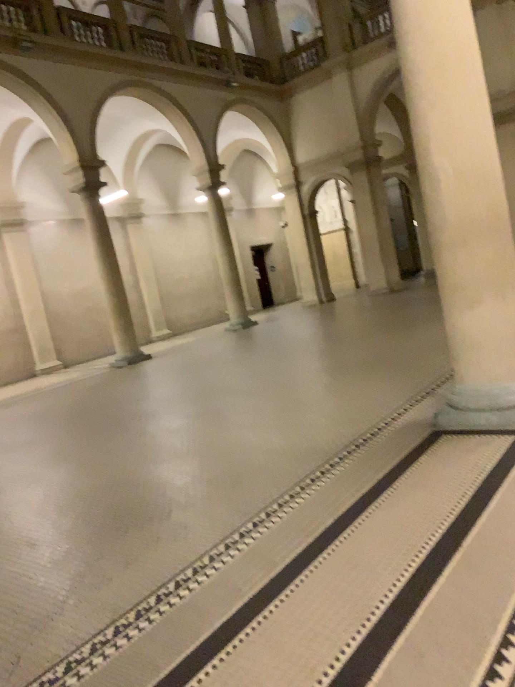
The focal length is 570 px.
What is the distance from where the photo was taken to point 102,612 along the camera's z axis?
8.73 feet

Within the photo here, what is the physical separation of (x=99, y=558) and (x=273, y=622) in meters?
1.36

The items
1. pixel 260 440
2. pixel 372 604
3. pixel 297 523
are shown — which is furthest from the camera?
pixel 260 440

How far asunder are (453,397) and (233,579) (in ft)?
7.33

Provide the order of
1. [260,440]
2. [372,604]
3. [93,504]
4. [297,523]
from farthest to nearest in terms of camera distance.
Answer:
1. [260,440]
2. [93,504]
3. [297,523]
4. [372,604]

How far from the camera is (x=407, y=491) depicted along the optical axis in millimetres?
3225

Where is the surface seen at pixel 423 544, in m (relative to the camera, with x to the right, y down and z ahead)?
(0.77, 0.96, 2.61)

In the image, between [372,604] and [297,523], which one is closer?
[372,604]

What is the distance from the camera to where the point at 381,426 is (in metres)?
4.57

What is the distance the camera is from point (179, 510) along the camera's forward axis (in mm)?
3709

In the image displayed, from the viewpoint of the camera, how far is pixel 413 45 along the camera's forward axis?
3.88 m

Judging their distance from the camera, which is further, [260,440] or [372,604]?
[260,440]

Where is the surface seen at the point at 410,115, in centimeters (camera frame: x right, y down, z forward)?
(109, -156, 403)

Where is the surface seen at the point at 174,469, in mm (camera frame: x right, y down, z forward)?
(-647, 1056, 4512)

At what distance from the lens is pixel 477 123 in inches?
148

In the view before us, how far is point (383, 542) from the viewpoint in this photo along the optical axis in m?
2.72

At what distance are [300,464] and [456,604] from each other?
1949 mm

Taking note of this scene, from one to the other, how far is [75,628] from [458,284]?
3144 mm

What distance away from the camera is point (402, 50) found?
12.8 feet

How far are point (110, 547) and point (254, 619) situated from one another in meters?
1.34

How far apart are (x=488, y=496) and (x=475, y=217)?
191cm

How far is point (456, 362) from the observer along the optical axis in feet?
13.6

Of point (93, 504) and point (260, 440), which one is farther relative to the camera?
point (260, 440)
